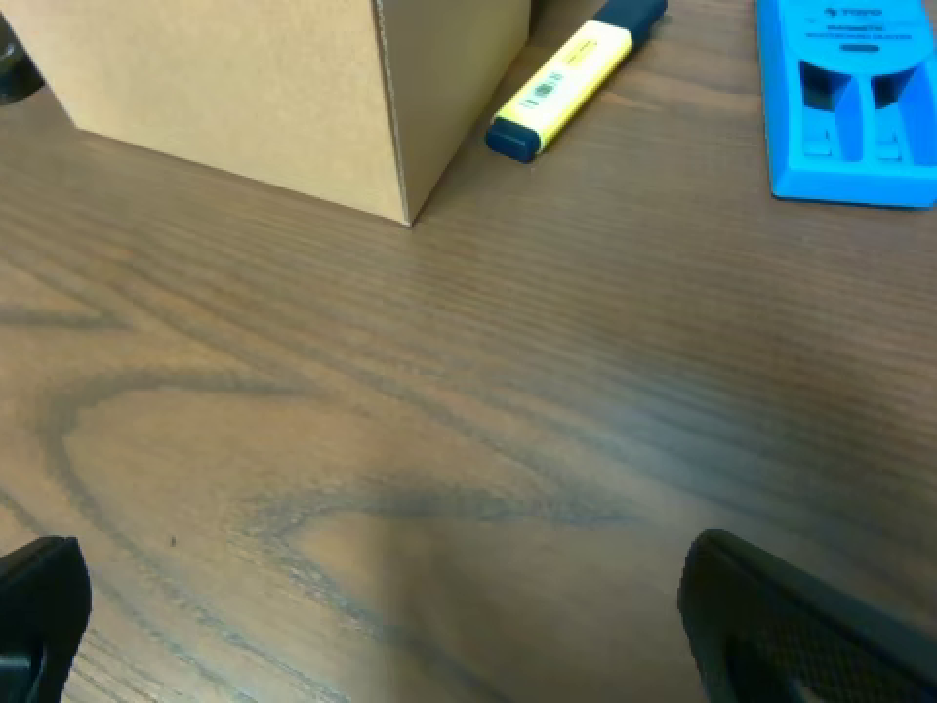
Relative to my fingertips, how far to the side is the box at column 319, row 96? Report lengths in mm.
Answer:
left 21 millimeters
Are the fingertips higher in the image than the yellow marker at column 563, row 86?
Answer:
nope
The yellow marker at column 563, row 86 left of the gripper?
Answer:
nope
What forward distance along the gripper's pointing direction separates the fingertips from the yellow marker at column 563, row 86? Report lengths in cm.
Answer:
21.8 centimeters
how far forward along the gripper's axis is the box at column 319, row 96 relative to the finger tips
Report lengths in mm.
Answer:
160 millimeters
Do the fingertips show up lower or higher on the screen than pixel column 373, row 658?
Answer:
higher
